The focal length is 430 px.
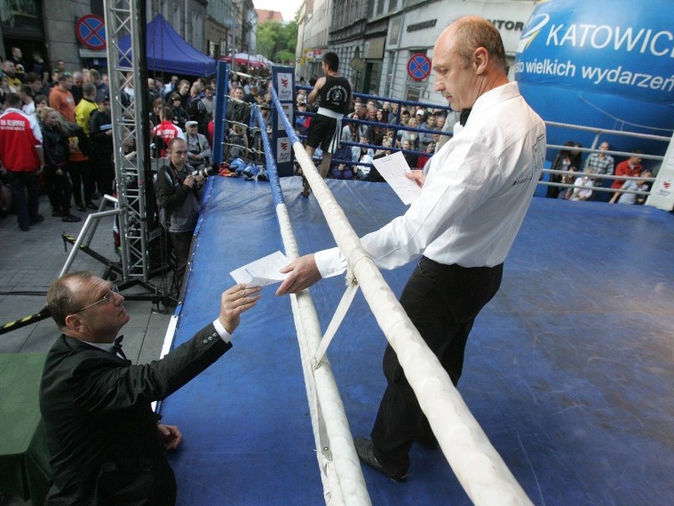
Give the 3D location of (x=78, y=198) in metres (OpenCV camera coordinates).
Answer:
(-4.49, -0.94, 7.47)

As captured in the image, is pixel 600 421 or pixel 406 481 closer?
pixel 406 481

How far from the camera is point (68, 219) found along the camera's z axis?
6.84 meters

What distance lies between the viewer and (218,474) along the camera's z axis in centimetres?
175

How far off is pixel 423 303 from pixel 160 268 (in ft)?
16.1

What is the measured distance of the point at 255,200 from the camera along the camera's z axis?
16.2 feet

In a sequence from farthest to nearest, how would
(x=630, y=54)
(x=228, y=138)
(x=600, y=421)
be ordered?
(x=228, y=138)
(x=630, y=54)
(x=600, y=421)

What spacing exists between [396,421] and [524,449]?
2.61 feet

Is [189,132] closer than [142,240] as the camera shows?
No

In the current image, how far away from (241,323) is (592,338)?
7.75ft

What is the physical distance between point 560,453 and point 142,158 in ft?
16.1

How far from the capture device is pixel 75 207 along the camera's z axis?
7496 mm

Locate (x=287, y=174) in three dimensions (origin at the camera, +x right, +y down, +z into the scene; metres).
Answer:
(-0.62, -0.98, 5.43)

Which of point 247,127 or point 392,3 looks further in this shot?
point 392,3

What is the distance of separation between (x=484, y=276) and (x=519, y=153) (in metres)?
0.48

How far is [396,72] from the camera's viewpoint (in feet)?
66.2

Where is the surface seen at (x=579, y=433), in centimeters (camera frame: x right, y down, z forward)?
(120, 89, 218)

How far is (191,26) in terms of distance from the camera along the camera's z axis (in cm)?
2849

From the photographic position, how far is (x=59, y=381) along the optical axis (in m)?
1.39

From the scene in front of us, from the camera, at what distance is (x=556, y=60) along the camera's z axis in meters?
7.63

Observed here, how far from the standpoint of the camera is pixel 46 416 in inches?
56.5

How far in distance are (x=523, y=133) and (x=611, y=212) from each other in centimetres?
587

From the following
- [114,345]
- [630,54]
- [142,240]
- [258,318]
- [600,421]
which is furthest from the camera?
[630,54]
